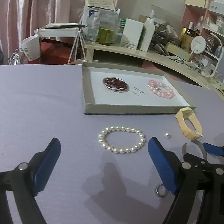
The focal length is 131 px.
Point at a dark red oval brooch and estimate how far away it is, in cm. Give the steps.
Location: (115, 83)
Edges: (102, 81), (129, 88)
Apparent span = √((129 − 102)² + (88 − 81)²) = 28 px
Actual span ≈ 7.3 cm
Distance from the camera = focal length × actual span ÷ apparent span = 131 × 7.3 ÷ 28 = 34.2 cm
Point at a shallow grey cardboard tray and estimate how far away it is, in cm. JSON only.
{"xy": [135, 108], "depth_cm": 25.3}
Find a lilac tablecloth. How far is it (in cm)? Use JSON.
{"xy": [10, 105], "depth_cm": 22.0}
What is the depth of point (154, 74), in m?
0.428
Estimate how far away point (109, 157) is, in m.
0.185
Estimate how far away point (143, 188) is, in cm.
15.2
